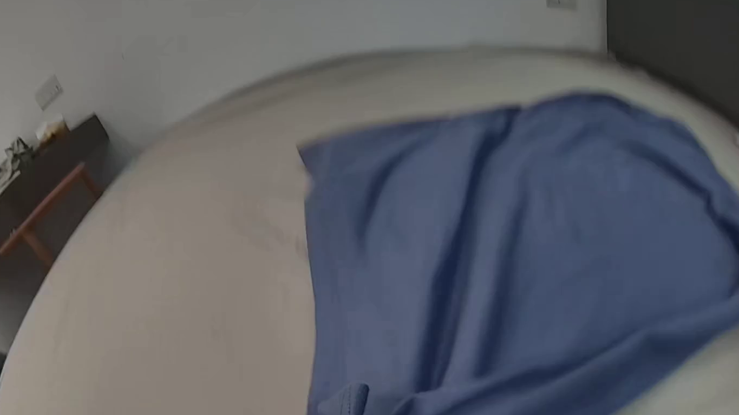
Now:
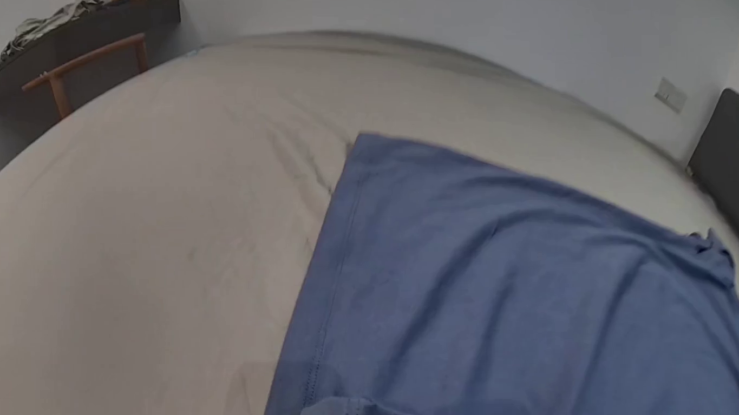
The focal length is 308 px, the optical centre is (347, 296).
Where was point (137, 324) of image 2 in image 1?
[198, 395]
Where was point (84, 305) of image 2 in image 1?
[154, 399]
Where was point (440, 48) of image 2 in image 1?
[340, 59]
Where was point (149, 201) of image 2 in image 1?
[166, 309]
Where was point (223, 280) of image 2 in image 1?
[243, 342]
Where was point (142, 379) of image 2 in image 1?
out of view
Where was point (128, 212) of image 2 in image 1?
[154, 323]
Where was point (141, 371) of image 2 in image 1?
out of view
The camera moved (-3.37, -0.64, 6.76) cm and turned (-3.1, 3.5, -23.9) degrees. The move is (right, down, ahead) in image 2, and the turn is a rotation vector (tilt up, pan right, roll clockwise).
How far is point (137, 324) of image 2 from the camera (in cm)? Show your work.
In image 1: (198, 395)
Lens distortion: too large to triangulate
Estimated depth ≈ 15.2 cm
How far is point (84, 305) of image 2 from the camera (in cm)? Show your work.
In image 1: (154, 399)
Lens distortion: too large to triangulate
Estimated depth ≈ 15.5 cm
